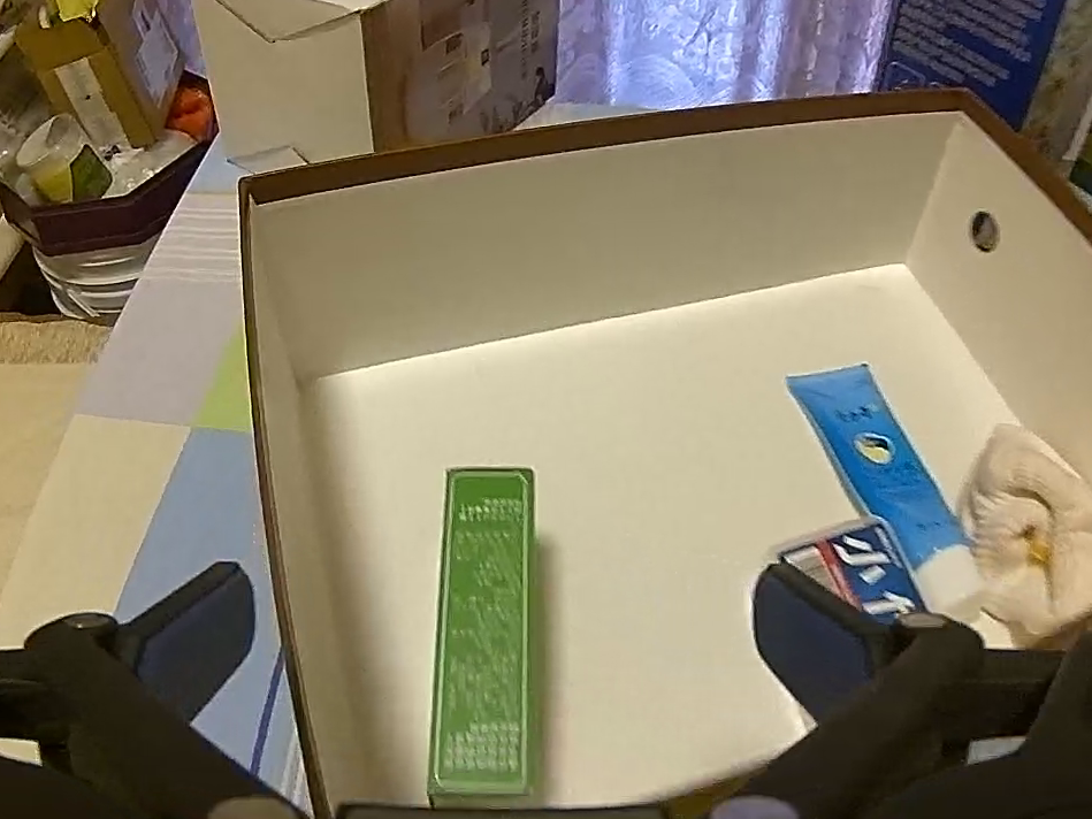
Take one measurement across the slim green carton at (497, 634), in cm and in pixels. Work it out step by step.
True size ≈ 2.9 cm
Edge pixels: (436, 634), (533, 634)
Size in the image = 533 − 436 = 97 px
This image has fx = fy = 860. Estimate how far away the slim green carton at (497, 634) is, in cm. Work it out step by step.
Distance from the camera = focal length × true size ÷ size in the image = 860 × 2.9 ÷ 97 = 25.7 cm
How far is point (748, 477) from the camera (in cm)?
35.7
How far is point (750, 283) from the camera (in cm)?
42.5
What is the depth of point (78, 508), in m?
0.34
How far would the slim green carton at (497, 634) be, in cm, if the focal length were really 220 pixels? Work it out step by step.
Distance from the camera = focal length × true size ÷ size in the image = 220 × 2.9 ÷ 97 = 6.6 cm
